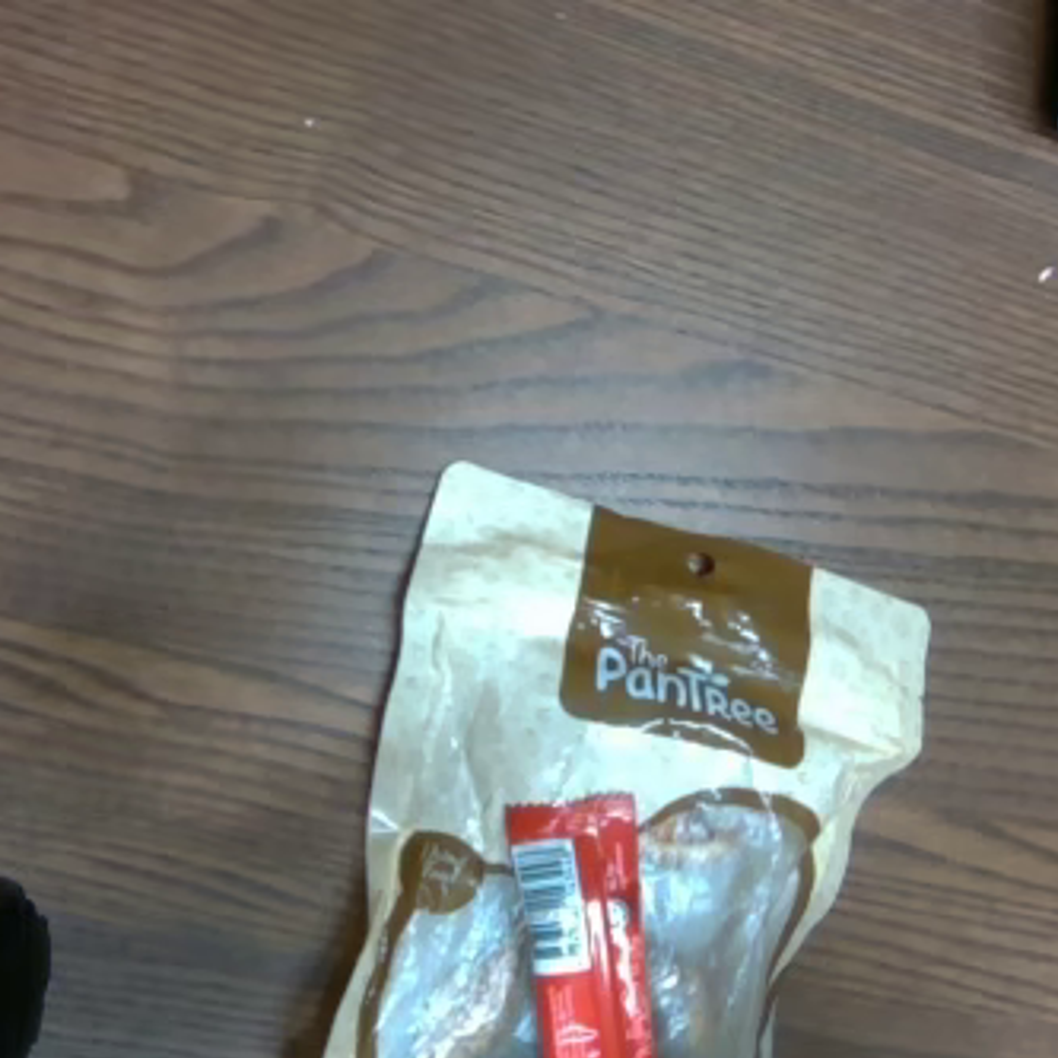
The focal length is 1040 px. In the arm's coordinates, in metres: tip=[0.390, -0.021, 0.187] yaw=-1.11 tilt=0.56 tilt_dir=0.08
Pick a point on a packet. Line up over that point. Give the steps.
Packet: at (643, 665)
Spot straight below the gripper: (416, 744)
Error right in the picture ~ 0.059 m
Error up in the picture ~ 0.021 m
Picture right, in the arm's axes = (cos(yaw), sin(yaw)) = (cos(-1.11), sin(-1.11)) = (0.445, -0.896)
Picture up, in the arm's axes = (-sin(yaw), cos(yaw)) = (0.896, 0.445)
Move = error right * picture right + error up * picture up = 0.059 * (0.445, -0.896) + 0.021 * (0.896, 0.445) = (0.045, -0.044) m
New position = tip + move = (0.390, -0.021) + (0.045, -0.044) = (0.435, -0.065) m
Distance to move = sqrt(0.045**2 + (-0.044)**2) = 0.063 m
Lined up already (within 0.02 m)? 0.063 >= 0.02, so no
